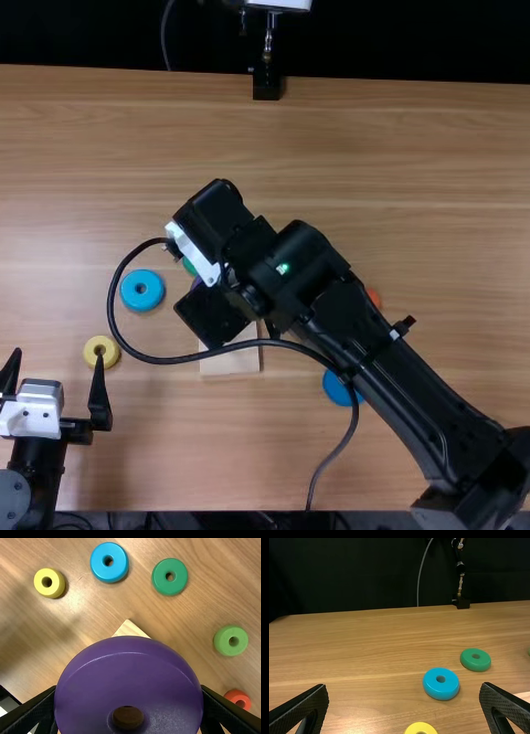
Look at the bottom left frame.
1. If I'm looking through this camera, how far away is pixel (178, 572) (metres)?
0.250 m
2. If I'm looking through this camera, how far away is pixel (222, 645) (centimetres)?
26.3 cm
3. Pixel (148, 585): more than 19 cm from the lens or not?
yes
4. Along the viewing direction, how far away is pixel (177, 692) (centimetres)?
7.2 cm
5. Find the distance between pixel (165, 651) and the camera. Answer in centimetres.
7.2 cm
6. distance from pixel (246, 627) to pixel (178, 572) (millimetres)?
157 mm
